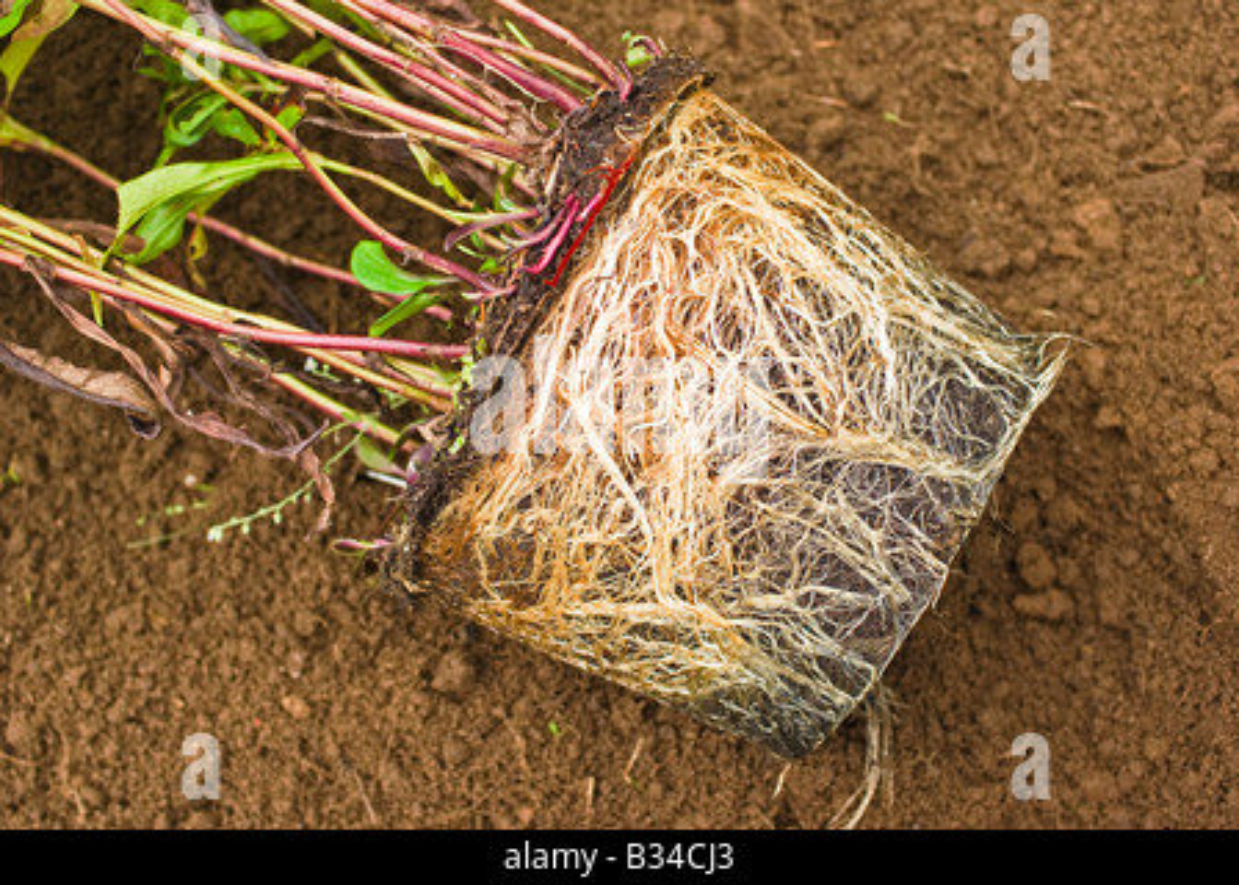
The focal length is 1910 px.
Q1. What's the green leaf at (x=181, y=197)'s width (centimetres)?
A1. approx. 2.0 centimetres

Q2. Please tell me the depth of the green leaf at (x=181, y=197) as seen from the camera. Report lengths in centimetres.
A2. approx. 54.7 centimetres

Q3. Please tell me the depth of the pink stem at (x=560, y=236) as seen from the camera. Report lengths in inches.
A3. approx. 20.2 inches

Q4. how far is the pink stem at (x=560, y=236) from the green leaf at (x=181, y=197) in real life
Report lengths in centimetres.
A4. approx. 11.5 centimetres

